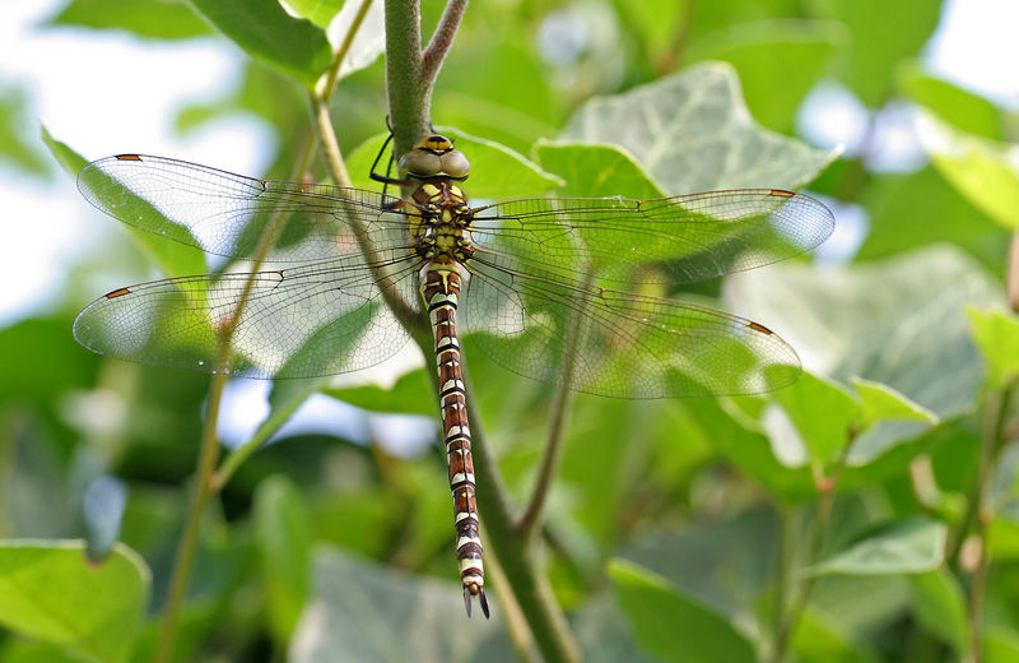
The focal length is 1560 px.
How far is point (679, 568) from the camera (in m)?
0.276
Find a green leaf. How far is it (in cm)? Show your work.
Position in the image: (697, 134)
Edge pixels: (580, 109), (827, 162)
Span in the image = √((827 - 580)² + (162 - 109)²) = 253 px
Real span ≈ 3.8 cm
Depth = focal length · real span / span in the image = 1560 · 3.8 / 253 = 23.4 cm
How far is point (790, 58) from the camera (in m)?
0.291
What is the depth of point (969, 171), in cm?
25.3
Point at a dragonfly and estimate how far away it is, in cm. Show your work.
Position in the image: (451, 282)
Edge pixels: (99, 297), (813, 246)
Span in the image = √((813 - 99)² + (297 - 246)²) = 716 px
Real span ≈ 11.0 cm
Depth = focal length · real span / span in the image = 1560 · 11.0 / 716 = 24.0 cm
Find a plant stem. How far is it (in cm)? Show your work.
Position in the image: (555, 427)
Edge pixels: (527, 539), (589, 272)
Span in the image = √((589 - 527)² + (539 - 272)²) = 274 px
Real span ≈ 3.9 cm
Depth = focal length · real span / span in the image = 1560 · 3.9 / 274 = 22.2 cm
